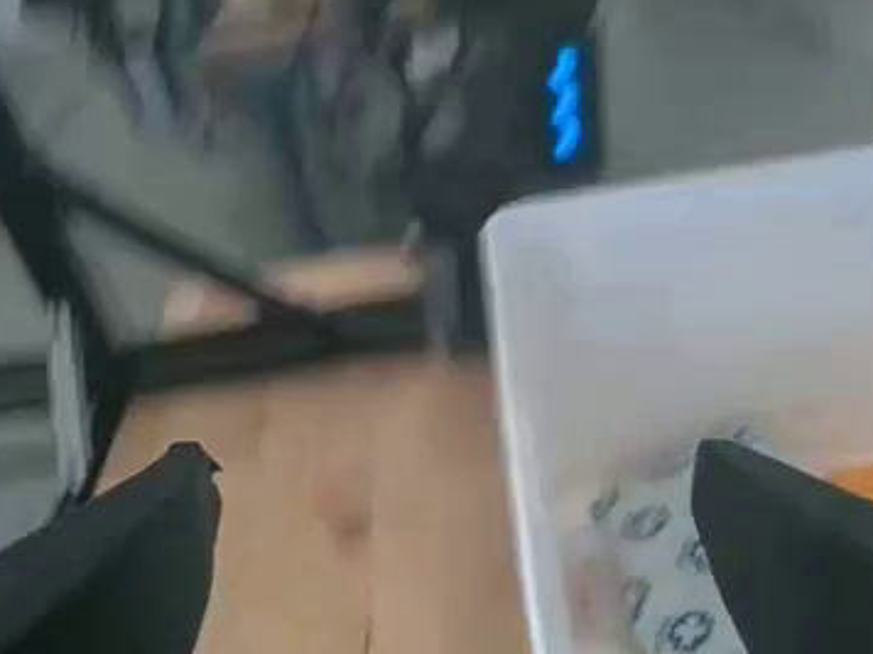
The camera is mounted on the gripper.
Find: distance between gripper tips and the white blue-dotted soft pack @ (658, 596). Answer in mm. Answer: 407
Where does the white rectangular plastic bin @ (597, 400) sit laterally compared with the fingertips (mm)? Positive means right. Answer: 113
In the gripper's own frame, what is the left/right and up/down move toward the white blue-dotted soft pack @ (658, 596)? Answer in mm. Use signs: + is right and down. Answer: [143, 245]
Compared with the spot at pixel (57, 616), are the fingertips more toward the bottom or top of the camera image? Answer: top
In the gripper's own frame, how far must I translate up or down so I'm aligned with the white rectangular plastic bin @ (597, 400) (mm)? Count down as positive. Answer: 147
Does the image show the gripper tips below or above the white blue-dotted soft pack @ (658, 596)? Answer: above
